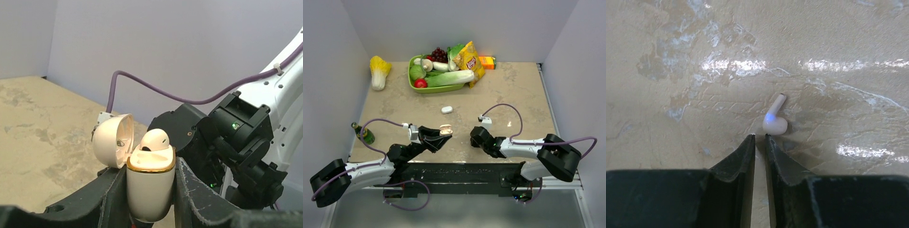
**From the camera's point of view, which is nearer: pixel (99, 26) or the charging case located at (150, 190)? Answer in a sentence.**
The charging case located at (150, 190) is nearer.

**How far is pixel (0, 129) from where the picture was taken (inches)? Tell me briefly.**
Roughly 21.7 inches from the viewpoint.

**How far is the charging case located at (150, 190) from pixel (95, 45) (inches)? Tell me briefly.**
Around 32.3 inches.

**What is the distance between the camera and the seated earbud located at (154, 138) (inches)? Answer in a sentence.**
It's about 5.1 inches away.

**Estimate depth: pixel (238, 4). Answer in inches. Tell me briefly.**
25.9 inches, roughly.

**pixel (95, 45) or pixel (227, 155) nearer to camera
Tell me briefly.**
Going with pixel (227, 155).

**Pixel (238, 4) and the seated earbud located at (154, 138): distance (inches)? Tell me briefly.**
Straight line: 25.8 inches.

